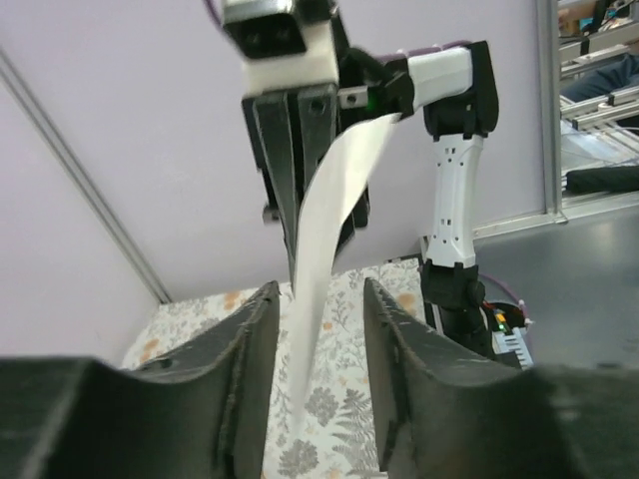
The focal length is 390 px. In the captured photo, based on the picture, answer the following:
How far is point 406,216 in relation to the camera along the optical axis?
90.6 centimetres

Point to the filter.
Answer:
(321, 249)

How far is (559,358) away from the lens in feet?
1.878

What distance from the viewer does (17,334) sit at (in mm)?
720

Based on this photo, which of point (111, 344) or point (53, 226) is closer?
point (53, 226)

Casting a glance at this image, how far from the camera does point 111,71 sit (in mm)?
792

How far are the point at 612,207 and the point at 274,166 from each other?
0.849 meters

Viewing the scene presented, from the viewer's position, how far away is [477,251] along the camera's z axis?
83.0cm

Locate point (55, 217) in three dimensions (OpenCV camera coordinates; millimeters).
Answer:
(-589, -52, 845)

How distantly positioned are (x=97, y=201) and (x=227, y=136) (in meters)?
0.380

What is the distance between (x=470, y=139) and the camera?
1.755 feet

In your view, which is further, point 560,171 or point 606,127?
point 606,127

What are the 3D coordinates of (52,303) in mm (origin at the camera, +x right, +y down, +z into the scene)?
(-562, 130, 797)

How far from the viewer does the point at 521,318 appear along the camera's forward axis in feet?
2.115

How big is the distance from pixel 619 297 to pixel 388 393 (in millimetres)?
708

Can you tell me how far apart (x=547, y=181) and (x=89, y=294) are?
1.044m

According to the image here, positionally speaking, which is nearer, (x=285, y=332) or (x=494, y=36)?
(x=494, y=36)

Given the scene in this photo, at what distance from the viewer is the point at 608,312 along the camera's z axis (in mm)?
607
